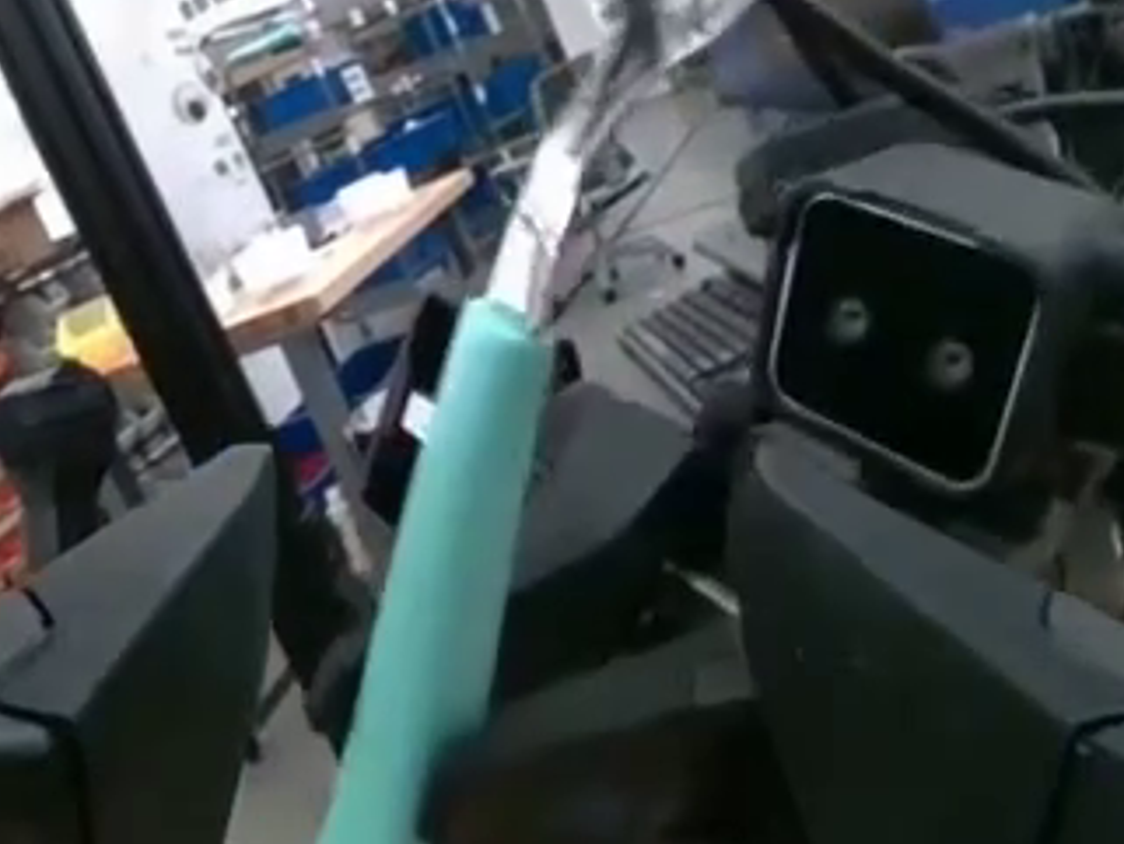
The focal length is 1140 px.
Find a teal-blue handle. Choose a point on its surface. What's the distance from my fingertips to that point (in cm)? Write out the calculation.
Where the fingertips would meet: at (508, 499), depth ≈ 10.9 cm
Teal-blue handle: at (467, 541), depth ≈ 11.8 cm
Forward = object depth - fingertip depth = 11.8 - 10.9 = 0.9 cm
Right of the fingertips ≈ -0.3 cm
Down from the fingertips ≈ 0.6 cm
Distance = √(forward² + right² + down²) = √(0.9² + (-0.3)² + 0.6²) = 1.1 cm
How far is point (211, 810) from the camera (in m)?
0.084
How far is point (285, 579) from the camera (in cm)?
54.7
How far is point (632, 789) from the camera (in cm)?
12.8
